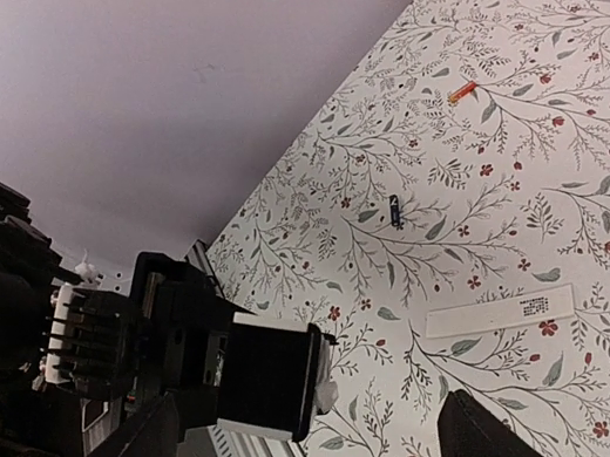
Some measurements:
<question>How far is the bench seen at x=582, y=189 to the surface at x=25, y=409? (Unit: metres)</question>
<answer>I get 4.182 metres.</answer>
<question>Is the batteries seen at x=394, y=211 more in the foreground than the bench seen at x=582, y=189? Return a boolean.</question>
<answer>False</answer>
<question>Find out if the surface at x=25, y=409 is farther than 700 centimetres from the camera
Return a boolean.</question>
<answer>False</answer>
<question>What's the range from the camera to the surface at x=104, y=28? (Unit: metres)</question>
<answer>It's roughly 0.553 metres from the lens.</answer>
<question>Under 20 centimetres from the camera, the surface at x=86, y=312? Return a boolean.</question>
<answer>True</answer>
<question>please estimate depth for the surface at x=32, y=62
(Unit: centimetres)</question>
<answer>51.9 centimetres.</answer>
